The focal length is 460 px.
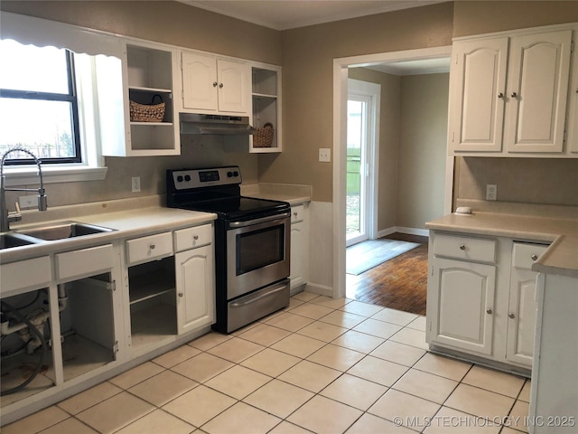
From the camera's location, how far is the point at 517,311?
272 centimetres

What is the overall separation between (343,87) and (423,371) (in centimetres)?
241

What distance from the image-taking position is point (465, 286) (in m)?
2.89

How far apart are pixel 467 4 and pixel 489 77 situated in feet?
1.64

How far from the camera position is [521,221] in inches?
118

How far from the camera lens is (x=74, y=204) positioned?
303cm

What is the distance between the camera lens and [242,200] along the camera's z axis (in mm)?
3973

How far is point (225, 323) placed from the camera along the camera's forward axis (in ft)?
11.1

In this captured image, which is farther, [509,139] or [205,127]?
[205,127]

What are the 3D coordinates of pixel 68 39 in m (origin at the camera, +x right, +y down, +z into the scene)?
(-1.32, -1.06, 2.76)

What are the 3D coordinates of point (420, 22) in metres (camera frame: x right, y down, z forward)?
(0.99, -1.46, 3.47)

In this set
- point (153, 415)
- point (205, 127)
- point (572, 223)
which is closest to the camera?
point (153, 415)

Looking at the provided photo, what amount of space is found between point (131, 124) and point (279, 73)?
1659mm

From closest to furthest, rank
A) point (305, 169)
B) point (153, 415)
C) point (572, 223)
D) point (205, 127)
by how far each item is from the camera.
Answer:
point (153, 415), point (572, 223), point (205, 127), point (305, 169)

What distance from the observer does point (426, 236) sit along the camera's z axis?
6.78m

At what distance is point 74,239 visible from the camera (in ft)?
7.99

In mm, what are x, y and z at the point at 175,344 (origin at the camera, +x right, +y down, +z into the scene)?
(-782, 882, 3189)

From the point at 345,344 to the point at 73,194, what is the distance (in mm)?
2102

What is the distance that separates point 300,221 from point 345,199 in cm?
46

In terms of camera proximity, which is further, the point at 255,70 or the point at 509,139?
the point at 255,70

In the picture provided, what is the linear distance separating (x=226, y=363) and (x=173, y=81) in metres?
1.98

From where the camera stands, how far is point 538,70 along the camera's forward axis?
2791mm

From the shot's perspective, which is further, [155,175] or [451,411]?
[155,175]
